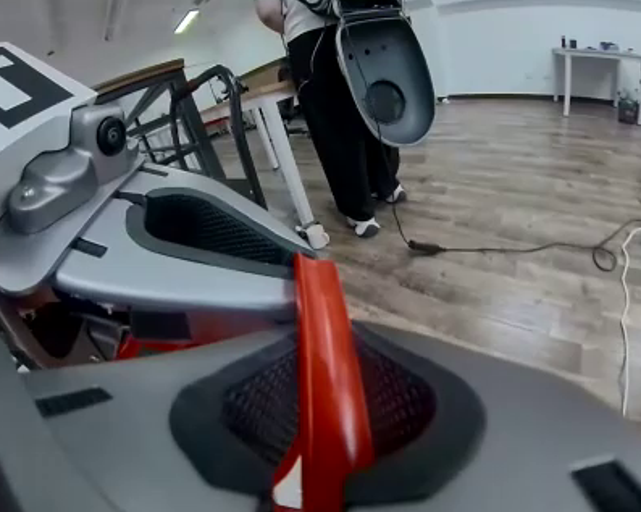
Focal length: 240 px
What's the range from the camera to pixel [314, 78], in meters? Answer in a sentence. -> In camera coordinates, pixel [314, 78] has a depth of 0.797 metres.
What's the range from the camera to pixel [493, 117], in meters? Answer in a sentence. -> In camera coordinates, pixel [493, 117] has a depth of 2.086 metres.
What's the range from the camera to pixel [386, 57], in meters? Answer in a sentence. -> In camera coordinates, pixel [386, 57] has a depth of 0.673 metres.
What's the range from the camera to pixel [532, 57], in meters? Answer in a sentence. -> In camera coordinates, pixel [532, 57] has a depth of 1.922 metres.
What's the range from the camera to pixel [197, 112], in meters? Answer in a sentence. -> In camera coordinates, pixel [197, 112] has a depth of 0.975 metres.
What's the range from the camera to pixel [465, 154], in meters? Answer in a sentence. -> In camera coordinates, pixel [465, 154] has a depth of 1.576 metres.
